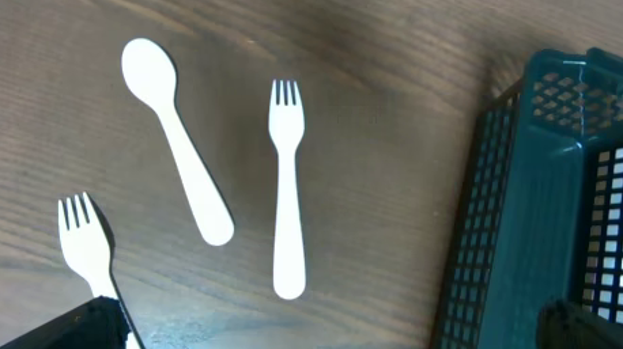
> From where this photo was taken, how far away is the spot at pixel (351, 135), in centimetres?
33.8 cm
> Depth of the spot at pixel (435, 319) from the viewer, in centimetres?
32.5 cm
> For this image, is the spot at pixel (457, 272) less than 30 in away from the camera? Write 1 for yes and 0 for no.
1
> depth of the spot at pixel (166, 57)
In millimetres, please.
324 mm
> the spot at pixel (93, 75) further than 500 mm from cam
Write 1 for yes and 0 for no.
0
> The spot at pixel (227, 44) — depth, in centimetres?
33.3 cm
